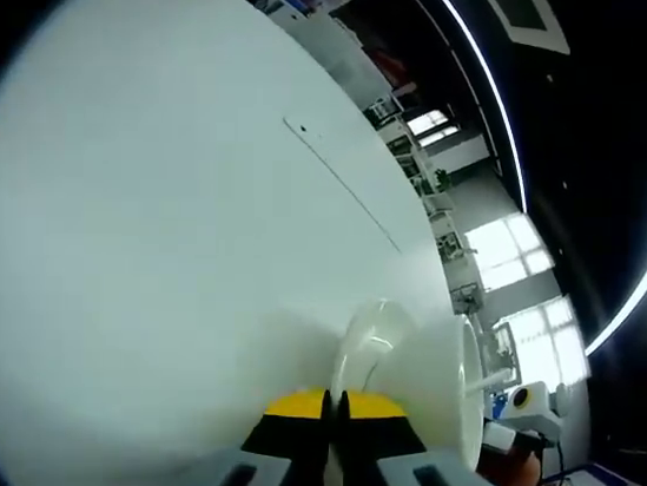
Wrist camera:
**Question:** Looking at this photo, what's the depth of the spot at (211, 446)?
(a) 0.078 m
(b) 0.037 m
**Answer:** a

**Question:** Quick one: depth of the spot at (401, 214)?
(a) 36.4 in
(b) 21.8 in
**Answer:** b

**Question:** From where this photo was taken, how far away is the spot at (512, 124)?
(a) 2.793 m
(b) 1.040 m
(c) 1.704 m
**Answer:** a

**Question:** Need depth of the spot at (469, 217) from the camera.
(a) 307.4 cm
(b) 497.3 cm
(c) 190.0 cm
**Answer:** b

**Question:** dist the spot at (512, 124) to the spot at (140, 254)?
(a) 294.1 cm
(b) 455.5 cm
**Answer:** b

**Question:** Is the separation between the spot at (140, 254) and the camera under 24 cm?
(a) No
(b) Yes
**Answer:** b

